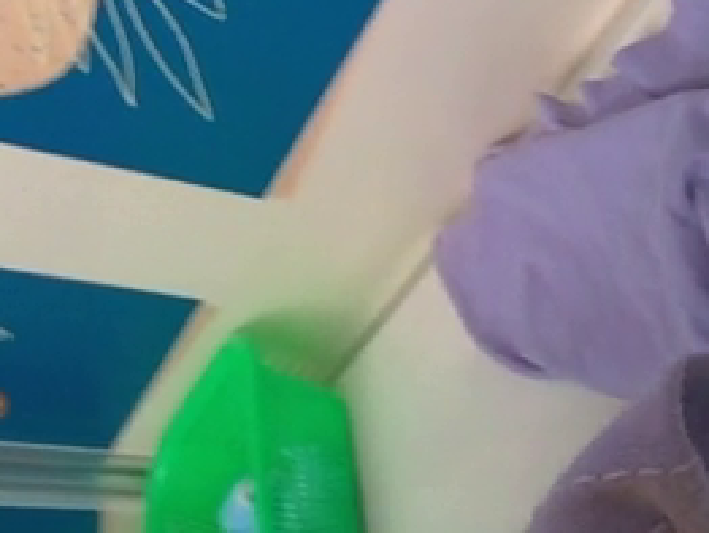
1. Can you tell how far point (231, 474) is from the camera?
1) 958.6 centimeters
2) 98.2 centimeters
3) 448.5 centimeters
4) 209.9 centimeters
2) 98.2 centimeters
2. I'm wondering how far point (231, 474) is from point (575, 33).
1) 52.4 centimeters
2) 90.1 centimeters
1) 52.4 centimeters
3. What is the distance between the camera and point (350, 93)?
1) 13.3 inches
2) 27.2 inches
2) 27.2 inches
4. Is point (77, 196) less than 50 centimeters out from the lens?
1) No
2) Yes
1) No
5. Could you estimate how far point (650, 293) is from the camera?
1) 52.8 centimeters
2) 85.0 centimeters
1) 52.8 centimeters
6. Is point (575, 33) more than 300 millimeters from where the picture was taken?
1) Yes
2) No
1) Yes
